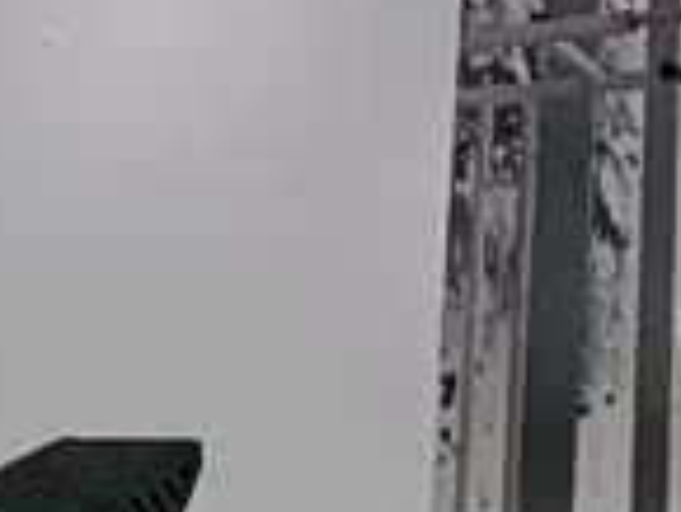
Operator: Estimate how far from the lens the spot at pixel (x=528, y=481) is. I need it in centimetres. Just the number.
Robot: 237.4
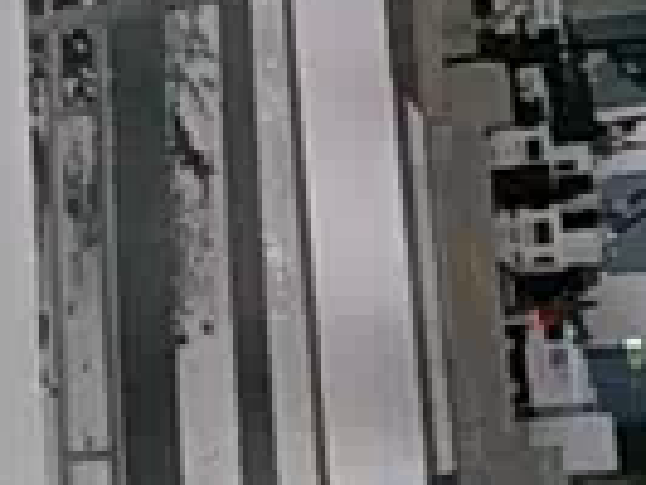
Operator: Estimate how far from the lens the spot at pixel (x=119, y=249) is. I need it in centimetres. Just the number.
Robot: 281.1
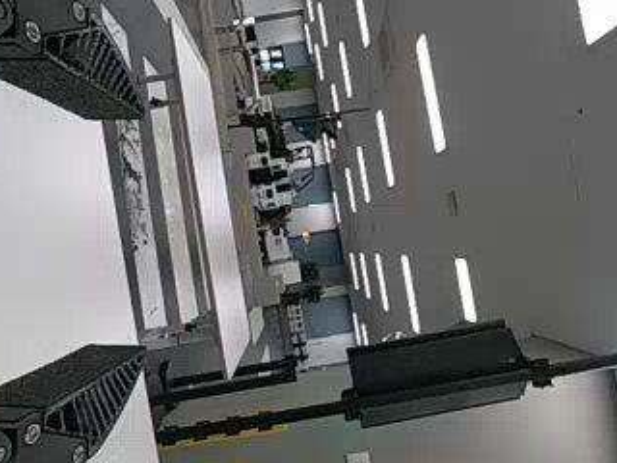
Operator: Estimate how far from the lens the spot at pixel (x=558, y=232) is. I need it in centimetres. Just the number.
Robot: 273.6
